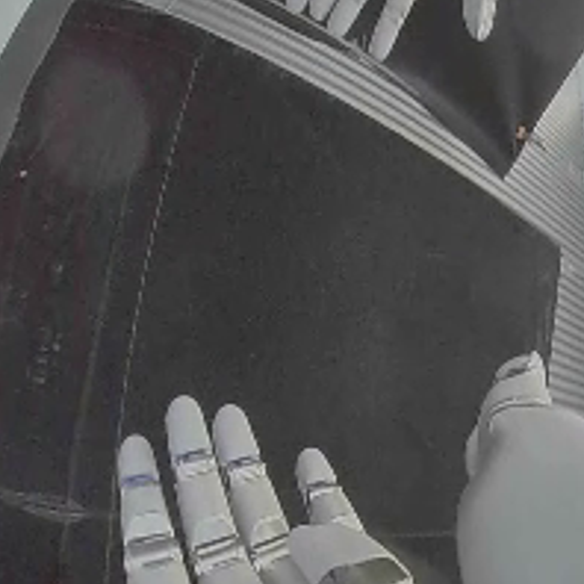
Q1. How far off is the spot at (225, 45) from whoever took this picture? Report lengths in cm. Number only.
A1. 85.0

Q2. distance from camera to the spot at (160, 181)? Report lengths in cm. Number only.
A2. 79.8

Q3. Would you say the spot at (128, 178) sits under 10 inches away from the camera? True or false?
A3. false

